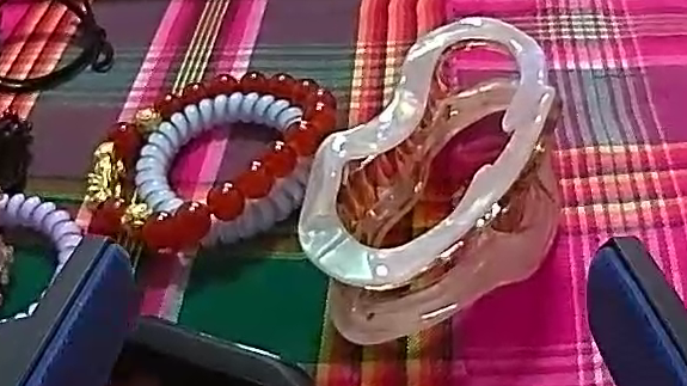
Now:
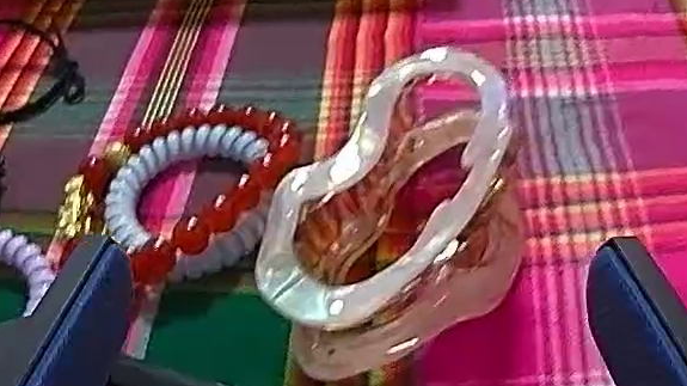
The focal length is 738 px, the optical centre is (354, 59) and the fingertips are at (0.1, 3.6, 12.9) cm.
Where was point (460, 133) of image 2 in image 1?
[496, 101]
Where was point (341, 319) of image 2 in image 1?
[382, 281]
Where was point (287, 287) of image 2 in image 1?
[330, 247]
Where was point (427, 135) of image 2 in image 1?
[462, 104]
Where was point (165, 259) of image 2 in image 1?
[199, 224]
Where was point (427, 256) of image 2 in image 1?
[468, 220]
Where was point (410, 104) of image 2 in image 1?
[445, 73]
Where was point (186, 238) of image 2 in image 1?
[221, 203]
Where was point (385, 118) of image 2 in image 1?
[424, 84]
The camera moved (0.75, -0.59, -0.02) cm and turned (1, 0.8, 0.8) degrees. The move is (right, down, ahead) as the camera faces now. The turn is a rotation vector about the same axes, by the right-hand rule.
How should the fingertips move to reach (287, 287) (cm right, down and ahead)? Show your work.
Same point in image 1: (330, 247)
Lens distortion: too large to triangulate
Estimated depth ≈ 14.4 cm
Right of the camera ≈ -1.4 cm
Down from the camera ≈ 4.6 cm
From the fingertips = (right, down, depth) − fingertips = (-1.4, 4.6, 14.4) − (0.1, 3.6, 12.9) = (-1.5, 1.0, 1.5) cm
Between the fingers? maybe
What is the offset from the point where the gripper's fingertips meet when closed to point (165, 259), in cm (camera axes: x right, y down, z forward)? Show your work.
Same point in image 1: (199, 224)
Lens distortion: too large to triangulate
Estimated depth ≈ 18.0 cm
Right of the camera ≈ -4.9 cm
Down from the camera ≈ 5.1 cm
From the fingertips = (right, down, depth) − fingertips = (-4.9, 5.1, 18.0) − (0.1, 3.6, 12.9) = (-5.0, 1.5, 5.1) cm
Between the fingers? no
